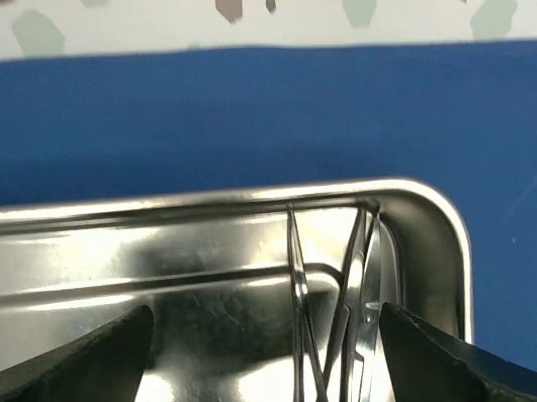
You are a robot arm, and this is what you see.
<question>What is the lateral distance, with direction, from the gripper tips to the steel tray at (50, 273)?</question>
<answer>left by 90 mm</answer>
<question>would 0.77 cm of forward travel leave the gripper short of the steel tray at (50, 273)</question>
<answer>yep</answer>
